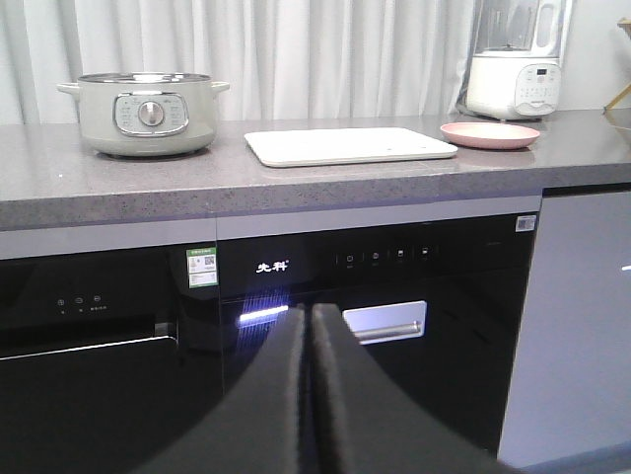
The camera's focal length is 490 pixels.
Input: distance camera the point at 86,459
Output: 0.816 m
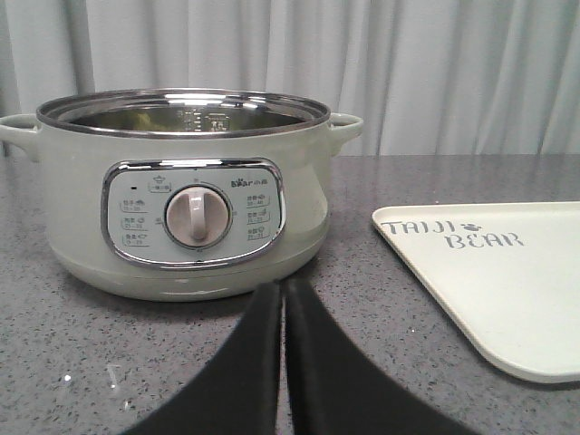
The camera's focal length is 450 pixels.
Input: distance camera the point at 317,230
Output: 0.361 m
